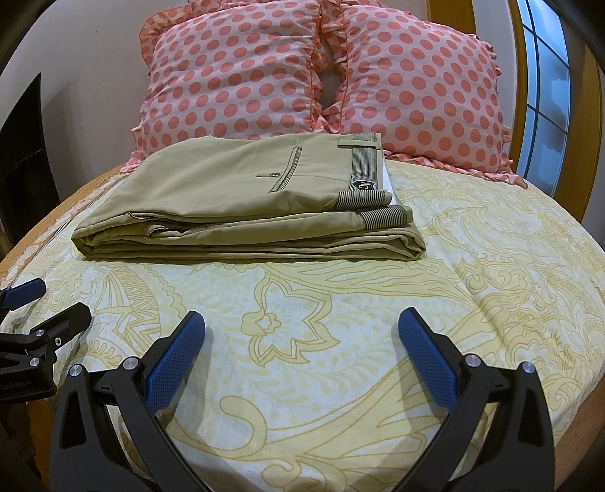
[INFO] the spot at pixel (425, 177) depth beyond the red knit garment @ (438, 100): no red knit garment visible
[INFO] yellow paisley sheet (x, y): (340, 322)
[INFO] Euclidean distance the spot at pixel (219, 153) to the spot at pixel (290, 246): 200mm
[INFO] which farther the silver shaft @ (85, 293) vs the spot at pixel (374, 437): not found
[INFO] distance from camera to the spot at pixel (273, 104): 384mm
